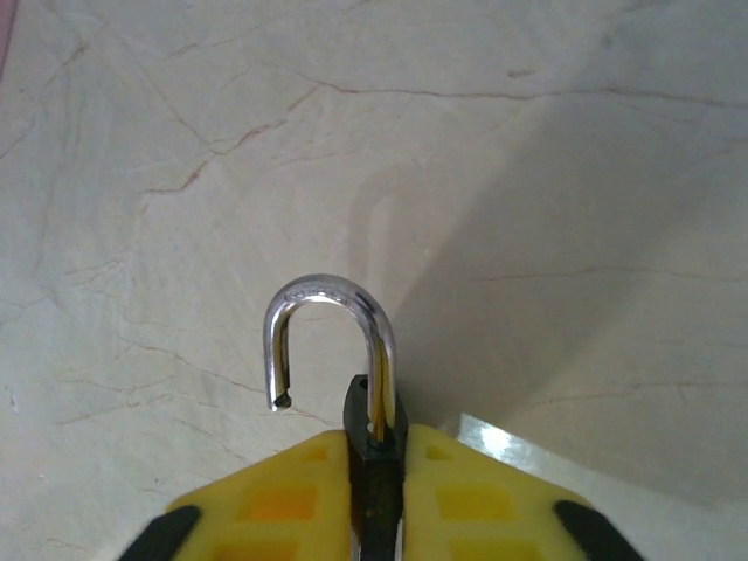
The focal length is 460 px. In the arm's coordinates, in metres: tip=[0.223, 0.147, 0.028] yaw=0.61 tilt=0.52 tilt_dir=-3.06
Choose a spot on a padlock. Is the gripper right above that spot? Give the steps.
Padlock: at (374, 403)
Going straight down, the gripper lands at: (410, 414)
Error right in the picture ≈ 0.004 m
Error up in the picture ≈ 0.016 m
Picture right, in the arm's axes = (cos(yaw), sin(yaw)) = (cos(0.61), sin(0.61)) = (0.820, 0.573)
Picture up, in the arm's axes = (-sin(yaw), cos(yaw)) = (-0.573, 0.820)
Move = error right × picture right + error up × picture up = 0.004 × (0.820, 0.573) + 0.016 × (-0.573, 0.820) = (-0.006, 0.015) m
New position = tip + move = (0.223, 0.147) + (-0.006, 0.015) = (0.217, 0.162) m
Distance to move = √((-0.006)² + 0.015²) = 0.016 m
Lined up (within 0.02 m)? 0.016 < 0.02, so yes
